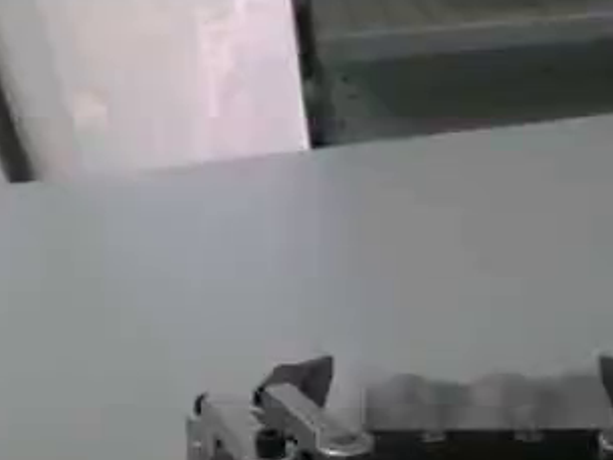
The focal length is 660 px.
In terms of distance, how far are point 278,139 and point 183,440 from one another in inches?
55.26

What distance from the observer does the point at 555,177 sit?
362mm

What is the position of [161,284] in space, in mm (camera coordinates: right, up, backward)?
(-65, -25, -325)

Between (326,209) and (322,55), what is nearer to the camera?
(326,209)

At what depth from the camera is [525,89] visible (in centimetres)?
132.7

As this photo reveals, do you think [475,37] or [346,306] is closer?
[346,306]

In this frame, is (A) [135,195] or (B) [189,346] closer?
(B) [189,346]

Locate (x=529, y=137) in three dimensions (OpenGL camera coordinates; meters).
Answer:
(0.145, 0.060, -0.411)

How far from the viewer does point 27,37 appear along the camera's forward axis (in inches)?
60.00

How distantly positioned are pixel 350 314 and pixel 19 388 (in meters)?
0.13

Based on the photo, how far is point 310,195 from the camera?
1.240 ft

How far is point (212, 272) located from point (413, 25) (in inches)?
28.28

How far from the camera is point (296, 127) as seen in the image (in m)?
1.60

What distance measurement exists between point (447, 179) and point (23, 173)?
149.1 cm

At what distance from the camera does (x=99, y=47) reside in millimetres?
1528

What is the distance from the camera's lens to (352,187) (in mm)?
381

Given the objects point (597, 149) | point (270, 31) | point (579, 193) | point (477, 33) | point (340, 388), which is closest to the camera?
point (340, 388)

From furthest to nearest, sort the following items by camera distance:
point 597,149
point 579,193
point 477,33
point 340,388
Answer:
1. point 477,33
2. point 597,149
3. point 579,193
4. point 340,388

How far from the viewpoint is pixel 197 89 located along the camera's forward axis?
1568mm

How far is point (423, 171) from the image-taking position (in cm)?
38.7

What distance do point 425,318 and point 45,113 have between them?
1.50 metres

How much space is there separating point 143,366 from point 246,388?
0.150 ft

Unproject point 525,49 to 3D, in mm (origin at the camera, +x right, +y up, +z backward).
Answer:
(441, 365, -1270)
